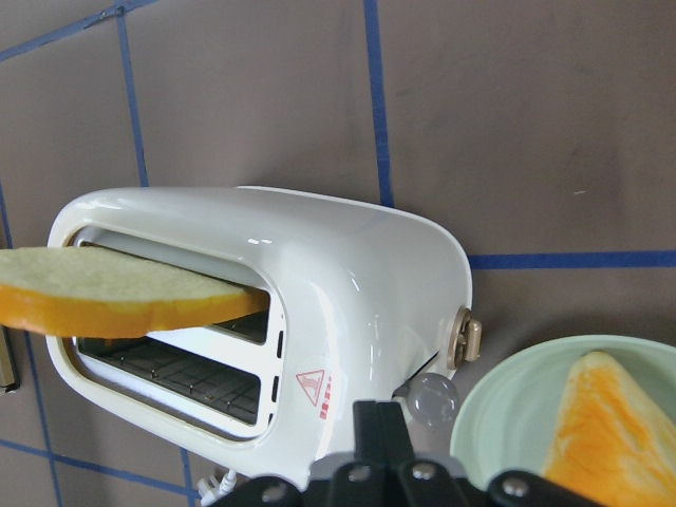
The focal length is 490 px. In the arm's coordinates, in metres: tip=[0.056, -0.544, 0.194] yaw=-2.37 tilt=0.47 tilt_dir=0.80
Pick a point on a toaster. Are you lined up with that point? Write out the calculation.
Toaster: pixel (367, 282)
Where the gripper would land: (432, 368)
Error right in the picture ≈ -0.024 m
Error up in the picture ≈ 0.039 m
Picture right, in the arm's axes = (cos(yaw), sin(yaw)) = (cos(-2.37), sin(-2.37)) = (-0.717, -0.697)
Picture up, in the arm's axes = (-sin(yaw), cos(yaw)) = (0.697, -0.717)
Move = error right × picture right + error up × picture up = -0.024 × (-0.717, -0.697) + 0.039 × (0.697, -0.717) = (0.044, -0.011) m
Target = tip + move = (0.056, -0.544) + (0.044, -0.011) = (0.100, -0.555) m
Length of the move = √(0.044² + (-0.011)²) = 0.045 m
Lined up (within 0.02 m)? 0.045 ≥ 0.02, so no
